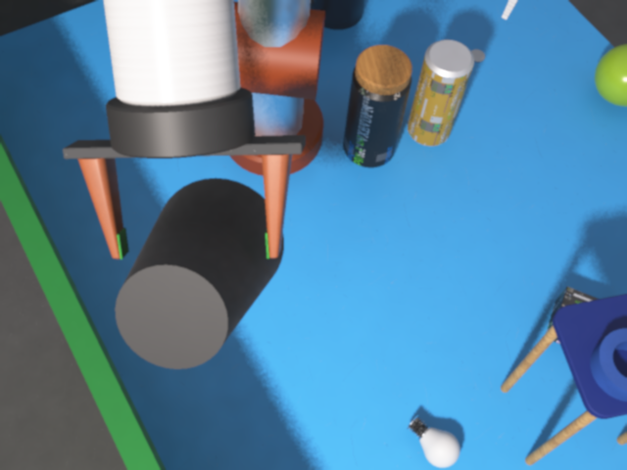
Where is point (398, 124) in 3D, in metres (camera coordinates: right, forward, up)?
(0.093, 0.848, 0.122)

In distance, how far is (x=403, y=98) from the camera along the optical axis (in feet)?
2.639

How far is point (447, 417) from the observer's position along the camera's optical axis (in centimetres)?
77.2

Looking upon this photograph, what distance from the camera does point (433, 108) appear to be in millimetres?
863

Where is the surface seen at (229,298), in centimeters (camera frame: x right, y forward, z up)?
(-4.3, 39.6, -3.3)

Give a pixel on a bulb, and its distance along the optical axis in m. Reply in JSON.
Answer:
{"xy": [436, 444], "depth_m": 0.726}

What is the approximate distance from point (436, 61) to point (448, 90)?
0.035 meters

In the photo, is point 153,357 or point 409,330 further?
point 409,330

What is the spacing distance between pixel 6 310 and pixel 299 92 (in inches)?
50.81

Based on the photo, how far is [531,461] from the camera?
74.2 cm

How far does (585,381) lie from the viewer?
1.946 feet

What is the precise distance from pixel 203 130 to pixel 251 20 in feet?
1.255

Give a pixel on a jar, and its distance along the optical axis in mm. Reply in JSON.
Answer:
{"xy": [376, 105], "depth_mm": 801}

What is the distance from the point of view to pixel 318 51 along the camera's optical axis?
0.748 meters

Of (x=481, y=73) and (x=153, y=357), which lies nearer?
(x=153, y=357)

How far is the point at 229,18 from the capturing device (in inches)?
15.32

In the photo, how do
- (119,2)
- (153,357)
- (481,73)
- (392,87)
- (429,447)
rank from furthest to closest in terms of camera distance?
1. (481,73)
2. (392,87)
3. (429,447)
4. (153,357)
5. (119,2)

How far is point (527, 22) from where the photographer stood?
1.035 metres

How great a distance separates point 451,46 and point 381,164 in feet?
0.512
